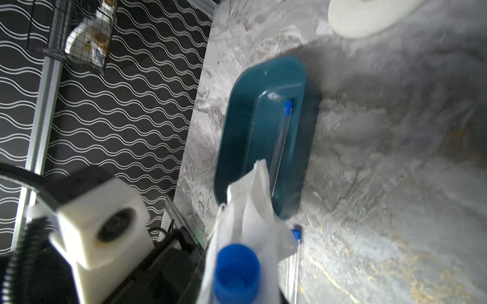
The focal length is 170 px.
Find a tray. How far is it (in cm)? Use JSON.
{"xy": [237, 131], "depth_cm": 35.2}
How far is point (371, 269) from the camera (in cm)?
18.7
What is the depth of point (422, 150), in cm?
17.0
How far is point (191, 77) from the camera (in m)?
0.682
